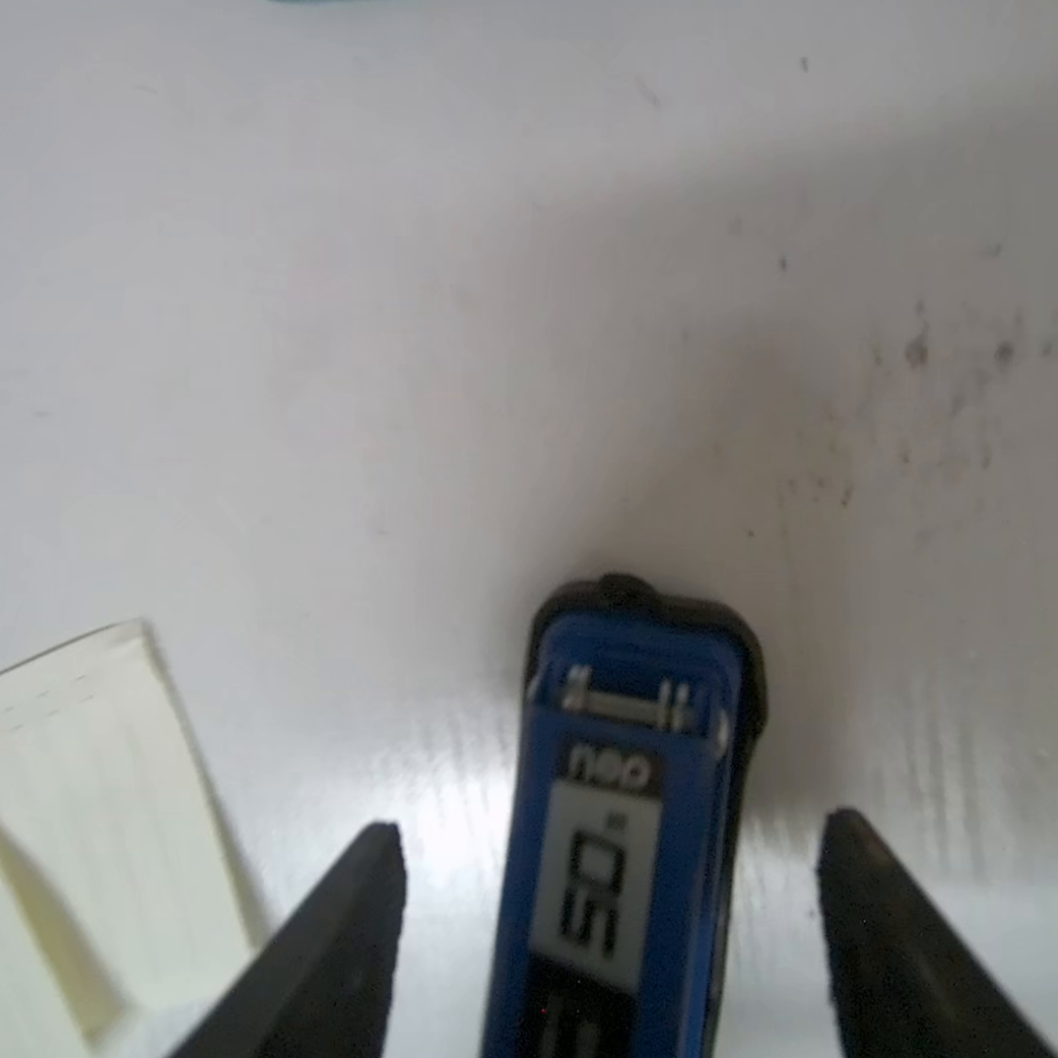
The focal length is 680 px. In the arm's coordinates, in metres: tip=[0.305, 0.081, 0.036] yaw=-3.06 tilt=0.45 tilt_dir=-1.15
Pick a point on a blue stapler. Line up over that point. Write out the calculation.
Blue stapler: at (619, 882)
Where the gripper would land: (604, 850)
Error right in the picture ≈ 0.003 m
Error up in the picture ≈ -0.004 m
Picture right, in the arm's axes = (cos(yaw), sin(yaw)) = (cos(-3.06), sin(-3.06)) = (-0.997, -0.082)
Picture up, in the arm's axes = (-sin(yaw), cos(yaw)) = (0.082, -0.997)
Move = error right × picture right + error up × picture up = 0.003 × (-0.997, -0.082) + (-0.004) × (0.082, -0.997) = (-0.003, 0.004) m
New position = tip + move = (0.305, 0.081) + (-0.003, 0.004) = (0.302, 0.085) m
Length of the move = √((-0.003)² + 0.004²) = 0.005 m
Already lined up (within 0.02 m)? 0.005 < 0.02, so yes
